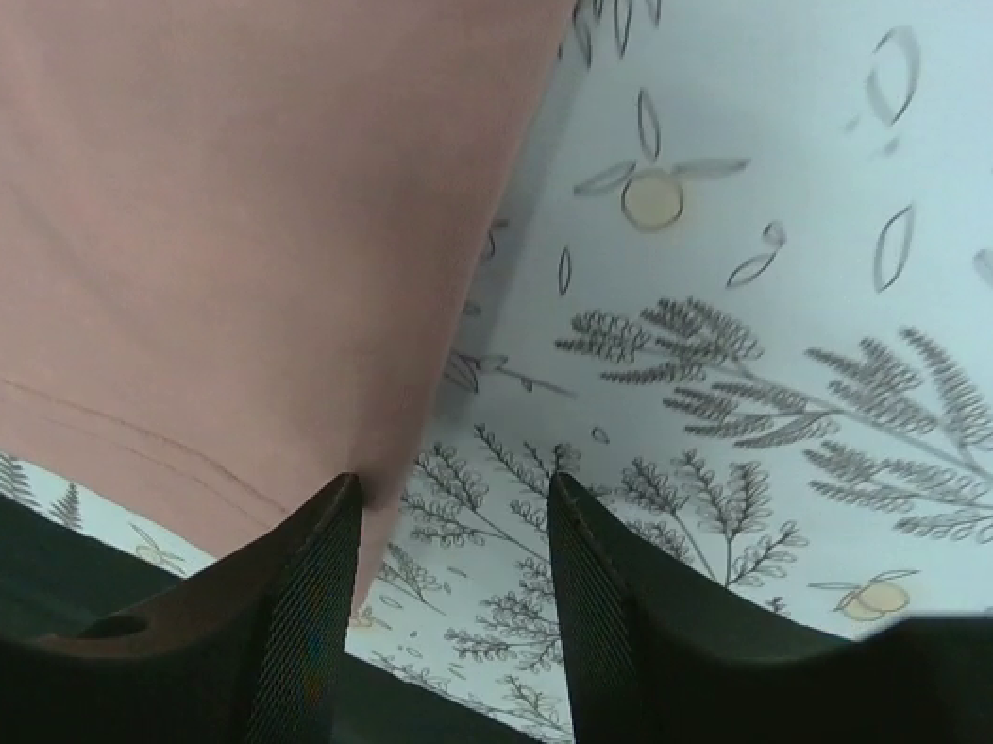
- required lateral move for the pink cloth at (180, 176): left
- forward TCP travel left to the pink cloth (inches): 1.2
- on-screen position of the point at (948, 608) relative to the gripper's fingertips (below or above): below
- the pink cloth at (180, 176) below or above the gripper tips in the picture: above
